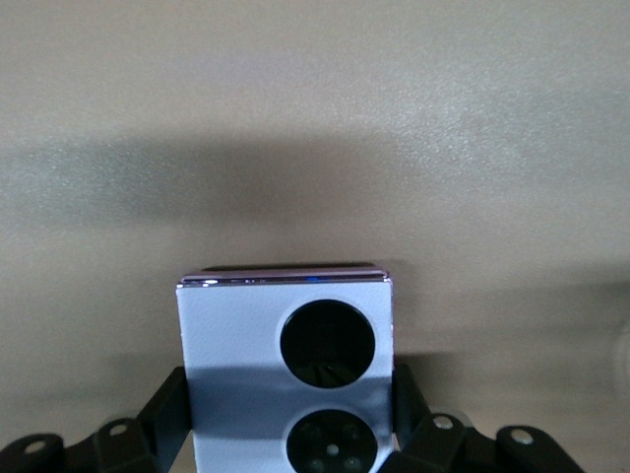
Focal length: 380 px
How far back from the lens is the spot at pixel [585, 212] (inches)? 5.2
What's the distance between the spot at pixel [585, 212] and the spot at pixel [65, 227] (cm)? 18.8
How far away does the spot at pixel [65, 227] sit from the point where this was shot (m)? 0.141
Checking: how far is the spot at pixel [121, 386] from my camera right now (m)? 0.153
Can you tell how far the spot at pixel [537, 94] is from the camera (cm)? 12.5
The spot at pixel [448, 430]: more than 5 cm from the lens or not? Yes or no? yes
